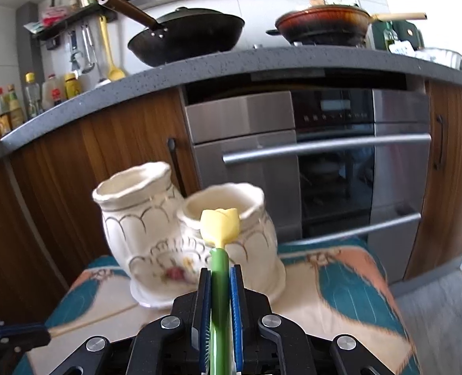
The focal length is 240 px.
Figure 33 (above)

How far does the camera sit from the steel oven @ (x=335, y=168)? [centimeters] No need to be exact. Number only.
49
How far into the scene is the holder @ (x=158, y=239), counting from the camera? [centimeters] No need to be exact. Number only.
21
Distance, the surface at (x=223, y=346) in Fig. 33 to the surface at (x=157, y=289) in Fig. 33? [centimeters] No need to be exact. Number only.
16
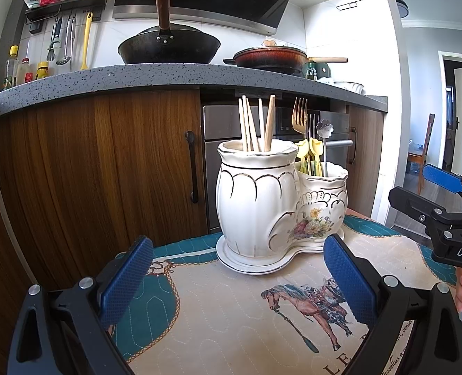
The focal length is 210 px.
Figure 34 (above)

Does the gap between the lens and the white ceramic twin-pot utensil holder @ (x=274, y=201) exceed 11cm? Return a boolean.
true
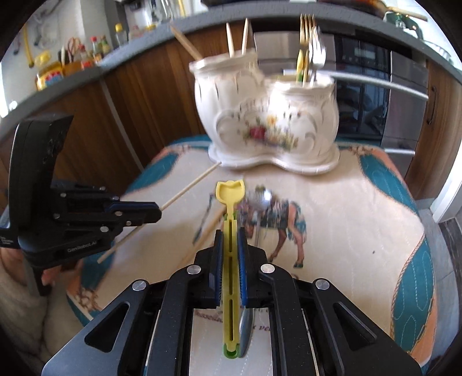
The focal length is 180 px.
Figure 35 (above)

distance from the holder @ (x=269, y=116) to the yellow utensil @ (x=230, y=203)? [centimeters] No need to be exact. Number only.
10
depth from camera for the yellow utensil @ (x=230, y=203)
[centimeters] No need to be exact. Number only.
14
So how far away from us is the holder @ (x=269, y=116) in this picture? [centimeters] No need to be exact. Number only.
17
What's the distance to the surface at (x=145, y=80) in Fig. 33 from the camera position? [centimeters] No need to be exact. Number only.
38
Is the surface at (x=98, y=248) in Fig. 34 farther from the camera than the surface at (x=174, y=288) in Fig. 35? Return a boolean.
true
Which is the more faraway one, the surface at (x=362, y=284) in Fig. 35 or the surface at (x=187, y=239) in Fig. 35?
surface at (x=187, y=239) in Fig. 35
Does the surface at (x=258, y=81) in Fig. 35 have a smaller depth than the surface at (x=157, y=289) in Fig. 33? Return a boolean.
true
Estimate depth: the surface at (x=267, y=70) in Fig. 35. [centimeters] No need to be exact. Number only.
35
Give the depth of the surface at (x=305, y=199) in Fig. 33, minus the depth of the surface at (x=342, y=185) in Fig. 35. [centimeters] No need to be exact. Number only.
33
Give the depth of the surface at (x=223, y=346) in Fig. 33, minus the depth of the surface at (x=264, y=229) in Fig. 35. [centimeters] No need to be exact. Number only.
-8
